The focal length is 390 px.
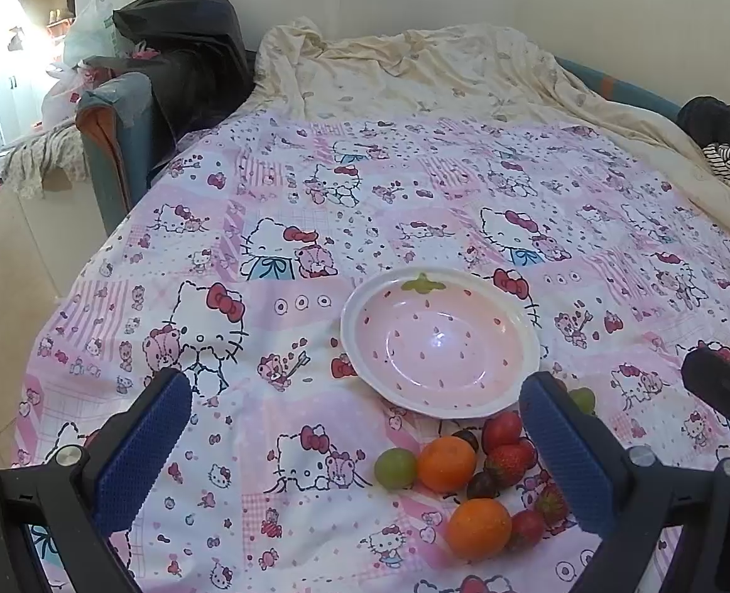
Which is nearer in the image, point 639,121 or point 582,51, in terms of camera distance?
point 639,121

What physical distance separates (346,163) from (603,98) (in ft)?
3.49

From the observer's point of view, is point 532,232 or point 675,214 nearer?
point 532,232

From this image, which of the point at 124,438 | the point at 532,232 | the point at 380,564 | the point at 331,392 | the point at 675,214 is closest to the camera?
the point at 124,438

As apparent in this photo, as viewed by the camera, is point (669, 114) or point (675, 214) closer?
point (675, 214)

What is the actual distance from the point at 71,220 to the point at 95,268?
47.4 centimetres

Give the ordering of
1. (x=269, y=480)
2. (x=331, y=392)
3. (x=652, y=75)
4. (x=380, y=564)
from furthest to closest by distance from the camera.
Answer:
(x=652, y=75)
(x=331, y=392)
(x=269, y=480)
(x=380, y=564)

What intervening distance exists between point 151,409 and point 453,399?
0.952ft

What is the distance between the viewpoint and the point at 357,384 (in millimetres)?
328

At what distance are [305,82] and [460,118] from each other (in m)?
0.58

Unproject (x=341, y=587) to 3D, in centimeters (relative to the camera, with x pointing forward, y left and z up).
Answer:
(18.7, 1.3, -17.8)

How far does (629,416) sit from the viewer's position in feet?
0.97

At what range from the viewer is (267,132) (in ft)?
2.30

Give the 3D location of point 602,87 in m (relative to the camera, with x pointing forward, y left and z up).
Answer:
(1.043, -0.864, 0.721)

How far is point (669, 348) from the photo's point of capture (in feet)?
1.17

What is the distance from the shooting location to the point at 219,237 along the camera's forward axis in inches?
16.91

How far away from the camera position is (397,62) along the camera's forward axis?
1286mm

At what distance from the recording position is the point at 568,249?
493 millimetres

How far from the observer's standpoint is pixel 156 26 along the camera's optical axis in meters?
0.84

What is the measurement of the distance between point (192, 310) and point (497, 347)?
0.31 m

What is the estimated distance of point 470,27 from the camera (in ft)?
4.32

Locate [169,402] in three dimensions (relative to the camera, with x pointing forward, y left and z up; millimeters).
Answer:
(95, 54, -31)

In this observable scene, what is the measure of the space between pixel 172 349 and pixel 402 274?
255 millimetres
